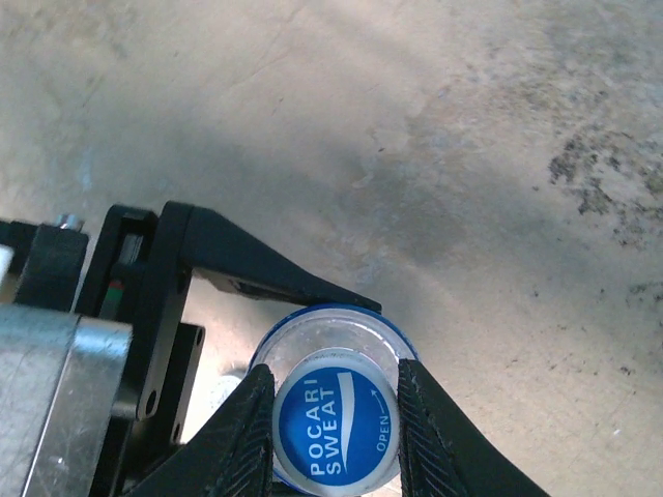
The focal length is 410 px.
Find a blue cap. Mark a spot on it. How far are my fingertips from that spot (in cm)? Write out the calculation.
Where the fingertips would meet: at (337, 384), depth ≈ 9.6 cm
Blue cap: at (335, 406), depth ≈ 8.9 cm
Forward = object depth - fingertip depth = 8.9 - 9.6 = -0.7 cm
Right of the fingertips ≈ -0.1 cm
Down from the fingertips ≈ 0.3 cm
Straight-line distance = √(forward² + right² + down²) = √((-0.7)² + (-0.1)² + 0.3²) = 0.8 cm
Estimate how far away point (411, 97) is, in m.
0.272
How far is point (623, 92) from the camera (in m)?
0.251
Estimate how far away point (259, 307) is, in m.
0.264
